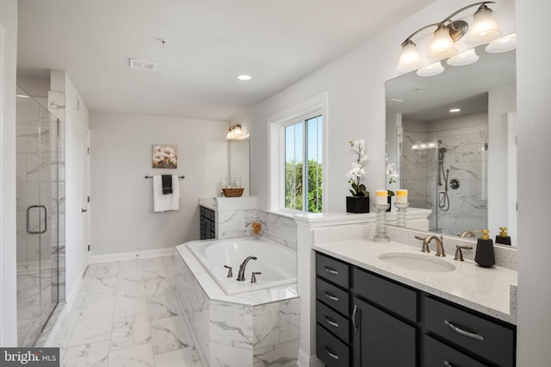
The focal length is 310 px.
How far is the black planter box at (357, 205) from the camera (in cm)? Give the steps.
Edges: (346, 204), (369, 204)
Real span ~ 18.1 cm
Apparent span = 369 - 346 = 23 px
Distance = focal length * real span / apparent span = 310 * 18.1 / 23 = 244.0 cm
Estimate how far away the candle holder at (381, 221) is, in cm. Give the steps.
Edges: (378, 201), (378, 241)
Real span ~ 29.1 cm
Apparent span = 241 - 201 = 40 px
Distance = focal length * real span / apparent span = 310 * 29.1 / 40 = 225.5 cm
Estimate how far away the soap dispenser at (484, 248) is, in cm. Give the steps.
Edges: (485, 229), (485, 268)
Real span ~ 19.8 cm
Apparent span = 268 - 229 = 39 px
Distance = focal length * real span / apparent span = 310 * 19.8 / 39 = 157.4 cm
